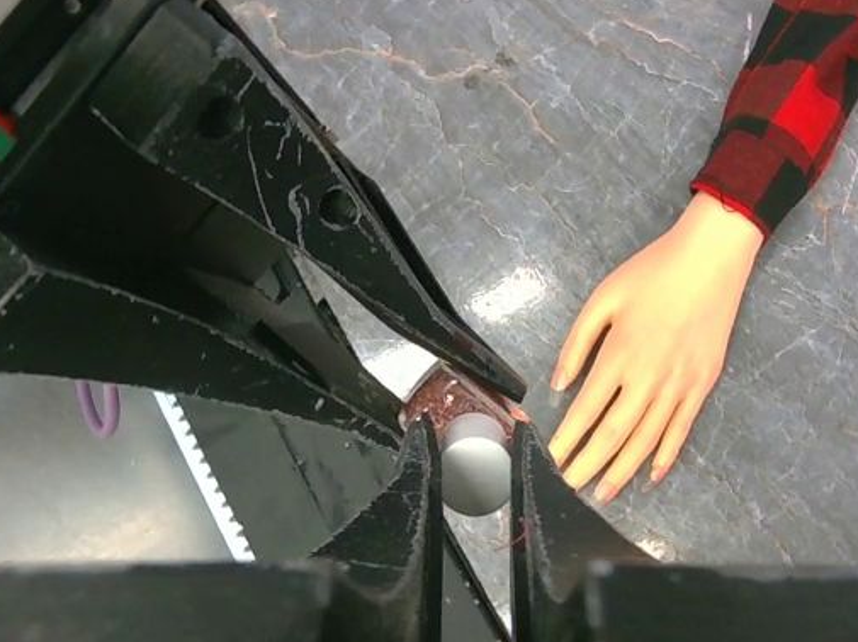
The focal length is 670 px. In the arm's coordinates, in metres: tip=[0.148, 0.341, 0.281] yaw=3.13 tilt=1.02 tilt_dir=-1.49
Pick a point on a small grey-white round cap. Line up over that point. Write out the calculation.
Small grey-white round cap: pixel (474, 454)
Spot straight below the gripper: (484, 437)
Gap right in the image: about 0.000 m
Gap up in the image: about -0.004 m
Image right, in the arm's axes = (cos(yaw), sin(yaw)) = (cos(3.13), sin(3.13)) = (-1.000, 0.012)
Image up, in the arm's axes = (-sin(yaw), cos(yaw)) = (-0.012, -1.000)
Move = gap right * image right + gap up * image up = 0.000 * (-1.000, 0.012) + (-0.004) * (-0.012, -1.000) = (0.000, 0.004) m
Goal = tip + move = (0.148, 0.341) + (0.000, 0.004) = (0.148, 0.345) m
Length of the move = sqrt(0.000^2 + 0.004^2) = 0.004 m
Lined up before the move (within 0.02 m)? 0.004 < 0.02, so yes
